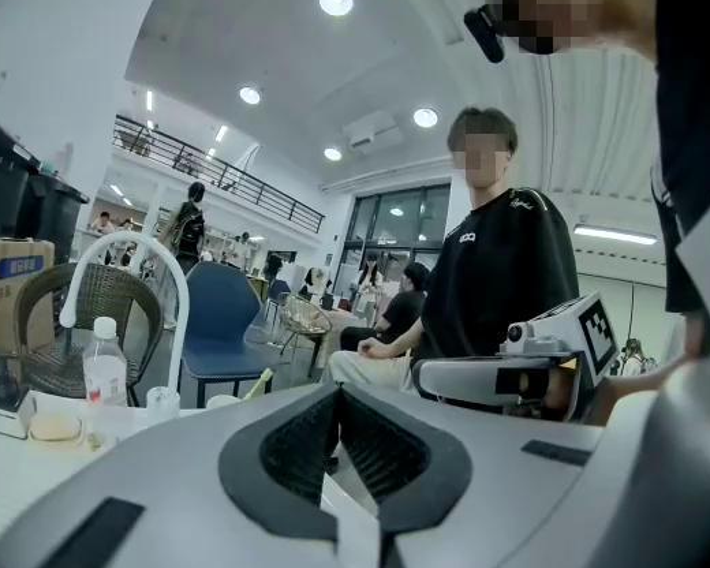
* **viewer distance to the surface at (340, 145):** 512 centimetres
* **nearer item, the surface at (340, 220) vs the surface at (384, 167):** the surface at (384, 167)
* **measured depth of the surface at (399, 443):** 7 centimetres
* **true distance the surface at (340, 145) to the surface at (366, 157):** 83 centimetres
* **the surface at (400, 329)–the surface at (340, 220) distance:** 546 centimetres
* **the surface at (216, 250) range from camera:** 484 centimetres
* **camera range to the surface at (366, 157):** 544 centimetres
